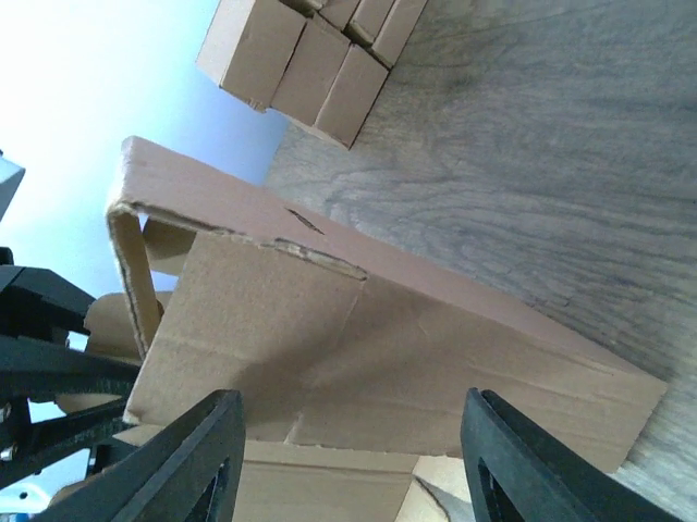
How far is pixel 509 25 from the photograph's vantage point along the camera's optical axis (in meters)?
0.35

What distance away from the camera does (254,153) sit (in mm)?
697

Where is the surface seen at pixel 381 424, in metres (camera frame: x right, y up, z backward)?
(0.011, -0.049, -0.127)

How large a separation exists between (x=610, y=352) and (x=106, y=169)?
0.64m

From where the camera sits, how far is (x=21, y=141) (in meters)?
0.54

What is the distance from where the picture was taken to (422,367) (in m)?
0.13

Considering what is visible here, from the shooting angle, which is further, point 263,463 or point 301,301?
point 263,463

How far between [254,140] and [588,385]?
0.63 meters

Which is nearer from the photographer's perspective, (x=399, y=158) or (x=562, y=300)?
(x=562, y=300)

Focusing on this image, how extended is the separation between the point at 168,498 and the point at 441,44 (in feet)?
1.45

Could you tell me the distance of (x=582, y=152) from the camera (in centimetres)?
26.6

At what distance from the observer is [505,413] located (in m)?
0.08

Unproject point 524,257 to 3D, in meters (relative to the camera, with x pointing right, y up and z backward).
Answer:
(0.116, 0.002, -0.276)

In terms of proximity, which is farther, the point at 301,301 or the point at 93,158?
the point at 93,158

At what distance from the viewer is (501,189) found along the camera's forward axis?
306 millimetres

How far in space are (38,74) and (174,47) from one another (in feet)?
0.57

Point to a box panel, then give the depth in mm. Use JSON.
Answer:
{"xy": [359, 326], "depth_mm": 110}

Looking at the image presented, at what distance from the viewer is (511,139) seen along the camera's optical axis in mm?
311
